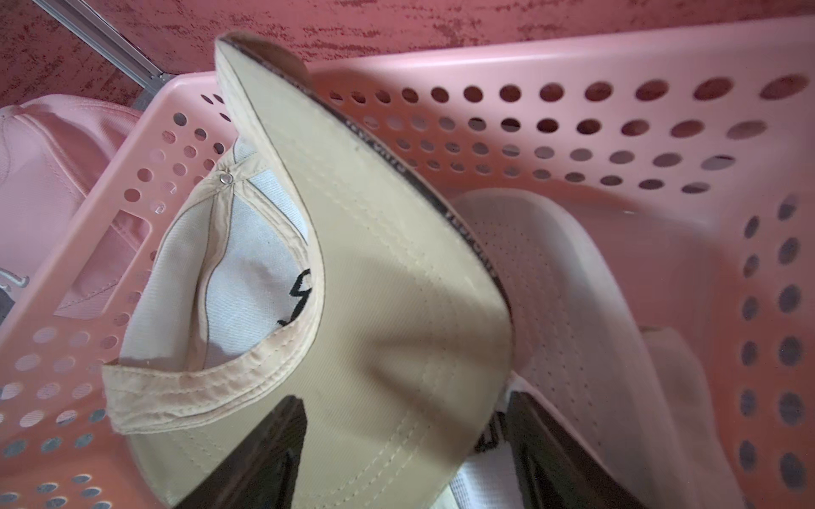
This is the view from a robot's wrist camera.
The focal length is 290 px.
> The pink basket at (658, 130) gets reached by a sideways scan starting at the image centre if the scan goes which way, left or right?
Right
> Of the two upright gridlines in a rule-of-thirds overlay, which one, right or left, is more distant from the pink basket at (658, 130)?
Left
